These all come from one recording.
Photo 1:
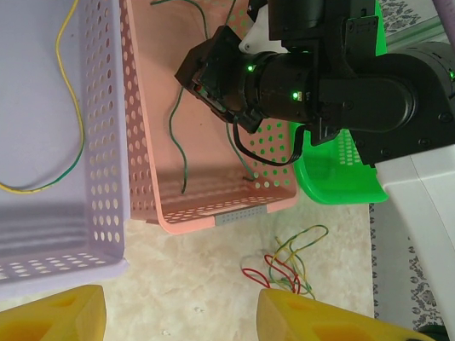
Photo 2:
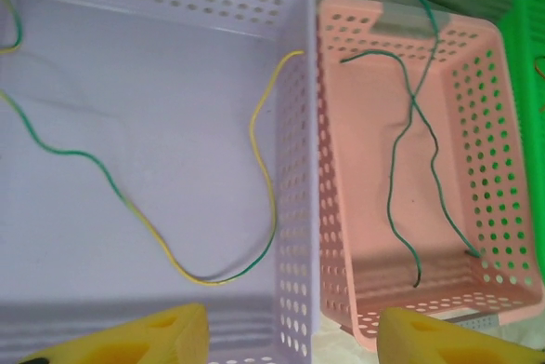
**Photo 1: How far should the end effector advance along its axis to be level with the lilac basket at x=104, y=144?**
~22.6 cm

